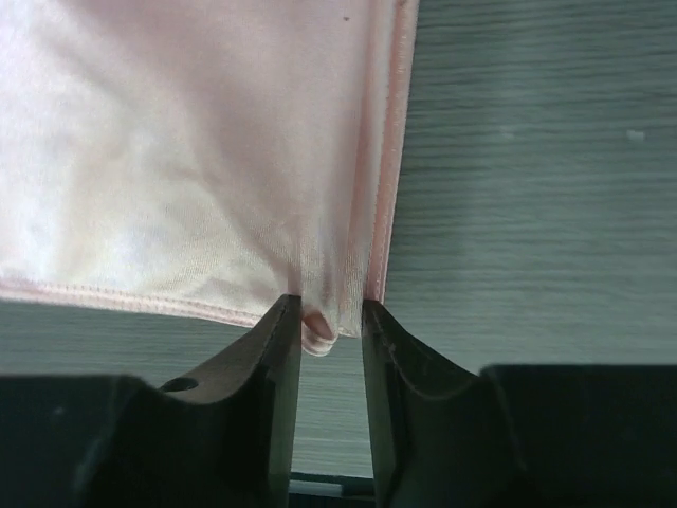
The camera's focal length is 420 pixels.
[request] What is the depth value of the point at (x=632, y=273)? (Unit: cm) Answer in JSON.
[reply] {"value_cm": 13.5}
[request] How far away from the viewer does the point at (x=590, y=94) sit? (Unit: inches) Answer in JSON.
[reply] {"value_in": 4.3}
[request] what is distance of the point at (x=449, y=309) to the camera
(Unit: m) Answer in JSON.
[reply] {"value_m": 0.152}
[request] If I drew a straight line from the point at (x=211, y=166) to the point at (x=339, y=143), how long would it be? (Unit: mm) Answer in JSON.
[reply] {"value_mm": 43}
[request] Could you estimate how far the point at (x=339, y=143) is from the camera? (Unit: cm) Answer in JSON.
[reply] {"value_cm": 12.4}
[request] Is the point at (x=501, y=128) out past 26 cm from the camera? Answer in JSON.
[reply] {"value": false}
